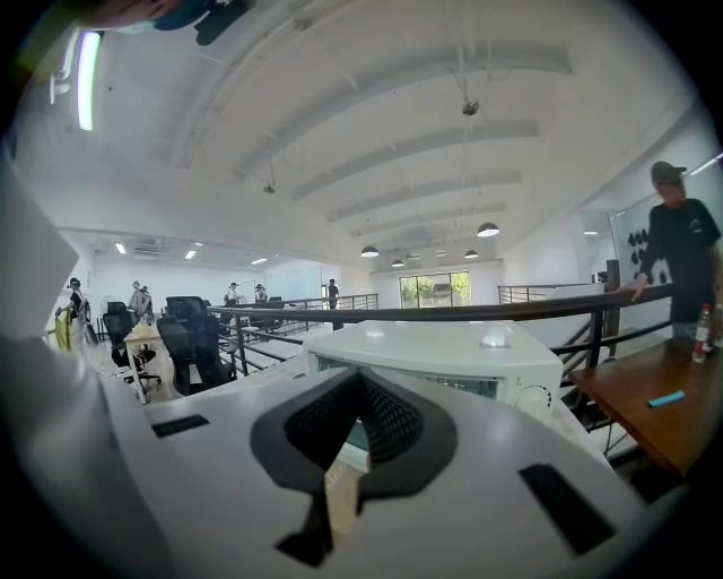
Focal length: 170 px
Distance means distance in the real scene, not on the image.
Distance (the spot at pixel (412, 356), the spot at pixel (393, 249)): 6.23 metres
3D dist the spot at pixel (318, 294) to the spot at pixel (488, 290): 5.68 metres
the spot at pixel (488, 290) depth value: 5.07 metres
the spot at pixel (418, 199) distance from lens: 3.95 metres
